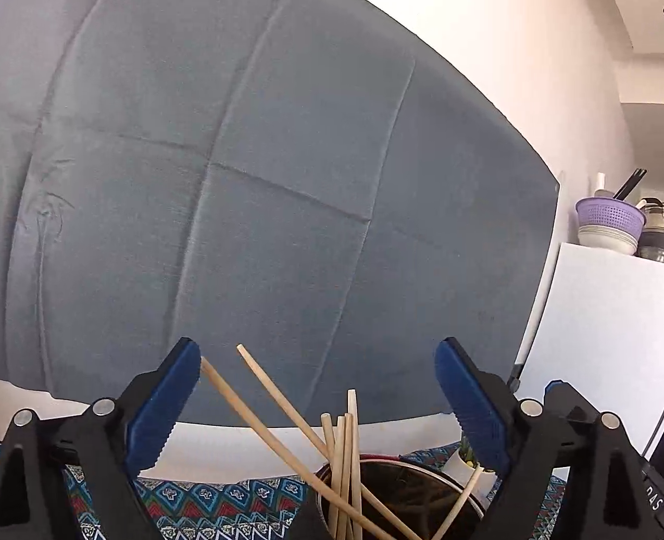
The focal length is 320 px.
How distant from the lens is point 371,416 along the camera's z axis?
491 millimetres

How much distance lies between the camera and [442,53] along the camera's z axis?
408mm

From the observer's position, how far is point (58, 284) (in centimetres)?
23.8

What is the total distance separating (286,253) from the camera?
0.353 m

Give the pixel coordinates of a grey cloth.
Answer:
(234, 186)

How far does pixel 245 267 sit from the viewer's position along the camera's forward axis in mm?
334

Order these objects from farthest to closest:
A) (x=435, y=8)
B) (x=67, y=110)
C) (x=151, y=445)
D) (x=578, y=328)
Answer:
(x=578, y=328) > (x=435, y=8) > (x=67, y=110) > (x=151, y=445)

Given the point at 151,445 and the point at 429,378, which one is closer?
the point at 151,445

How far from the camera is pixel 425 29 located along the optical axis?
0.383 m

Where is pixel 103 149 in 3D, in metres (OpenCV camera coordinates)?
(-0.220, -0.115, 0.236)

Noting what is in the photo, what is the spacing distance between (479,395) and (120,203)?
32.0cm

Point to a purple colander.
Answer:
[609, 217]

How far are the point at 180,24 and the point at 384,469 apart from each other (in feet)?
1.422

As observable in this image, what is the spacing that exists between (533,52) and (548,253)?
524 mm

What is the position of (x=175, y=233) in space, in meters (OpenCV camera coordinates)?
(-0.155, -0.035, 0.290)

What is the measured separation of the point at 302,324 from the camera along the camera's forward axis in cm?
38.4

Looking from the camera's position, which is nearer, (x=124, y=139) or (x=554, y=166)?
(x=124, y=139)

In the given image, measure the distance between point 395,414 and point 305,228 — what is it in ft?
1.218

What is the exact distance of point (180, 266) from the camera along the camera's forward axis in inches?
11.82

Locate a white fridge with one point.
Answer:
(614, 331)

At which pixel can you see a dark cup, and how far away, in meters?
(414, 491), 0.168 meters
